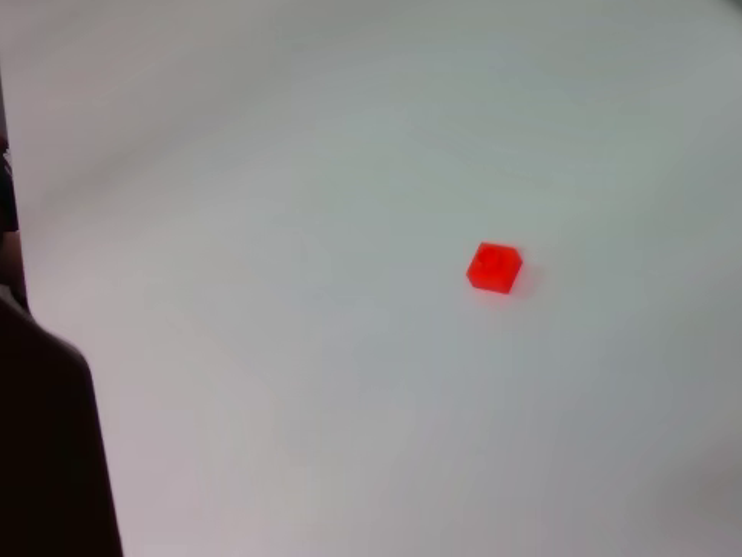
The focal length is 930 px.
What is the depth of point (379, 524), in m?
0.314
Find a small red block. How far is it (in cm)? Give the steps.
Pixel: (495, 264)
Edges: (473, 262), (517, 273)
Span in pixels = √((517 - 473)² + (273 - 262)²) = 45 px
Real span ≈ 1.8 cm
Distance = focal length × real span / span in pixels = 930 × 1.8 / 45 = 37.2 cm
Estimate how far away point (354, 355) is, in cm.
36.1
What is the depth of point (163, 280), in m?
0.424
